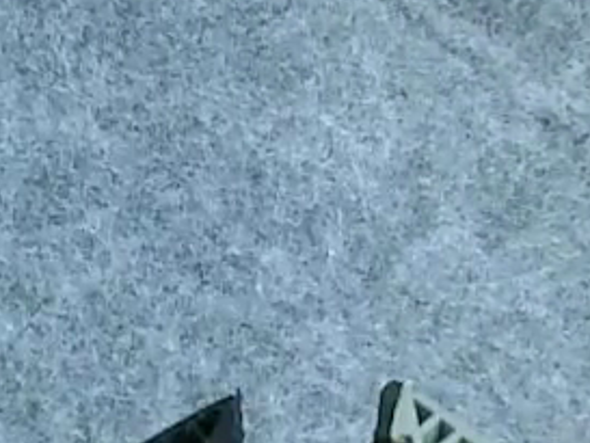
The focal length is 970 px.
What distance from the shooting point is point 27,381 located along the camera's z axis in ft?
0.544

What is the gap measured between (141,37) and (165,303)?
1.81 inches

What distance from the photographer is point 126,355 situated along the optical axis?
166 millimetres

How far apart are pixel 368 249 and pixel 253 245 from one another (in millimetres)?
20

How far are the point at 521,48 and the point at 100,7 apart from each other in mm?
73

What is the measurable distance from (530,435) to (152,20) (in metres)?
0.096

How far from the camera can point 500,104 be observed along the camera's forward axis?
0.554 feet

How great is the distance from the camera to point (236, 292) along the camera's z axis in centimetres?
16.7

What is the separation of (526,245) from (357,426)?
42 millimetres

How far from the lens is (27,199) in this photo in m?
0.168

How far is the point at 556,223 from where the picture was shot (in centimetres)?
16.7

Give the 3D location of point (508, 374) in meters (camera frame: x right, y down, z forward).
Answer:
(0.037, 0.026, 0.165)

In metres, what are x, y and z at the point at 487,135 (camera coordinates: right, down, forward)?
(0.033, -0.015, 0.169)

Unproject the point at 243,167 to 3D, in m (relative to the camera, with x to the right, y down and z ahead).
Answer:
(-0.009, -0.009, 0.168)

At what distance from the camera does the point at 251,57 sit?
17.0cm

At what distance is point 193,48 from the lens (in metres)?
0.170

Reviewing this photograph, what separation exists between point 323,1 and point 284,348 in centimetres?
6.0

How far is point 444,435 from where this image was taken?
121 mm
